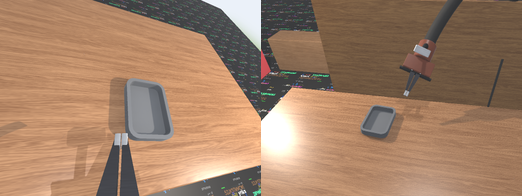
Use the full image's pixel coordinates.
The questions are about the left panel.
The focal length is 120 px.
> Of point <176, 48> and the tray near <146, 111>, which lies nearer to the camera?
the tray near <146, 111>
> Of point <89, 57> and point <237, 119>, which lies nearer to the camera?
point <89, 57>
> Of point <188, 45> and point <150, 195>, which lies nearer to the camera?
point <188, 45>
